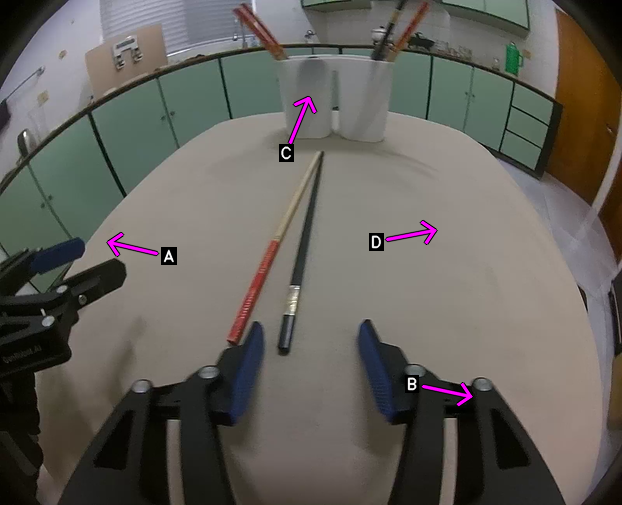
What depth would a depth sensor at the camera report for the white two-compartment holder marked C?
Approximately 10.1in.
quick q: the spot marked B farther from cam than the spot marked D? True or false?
False.
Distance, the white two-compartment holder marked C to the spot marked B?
Approximately 13.1in.
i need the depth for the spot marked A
Approximately 8.0in.
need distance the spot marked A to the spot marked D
Approximately 13.1in.
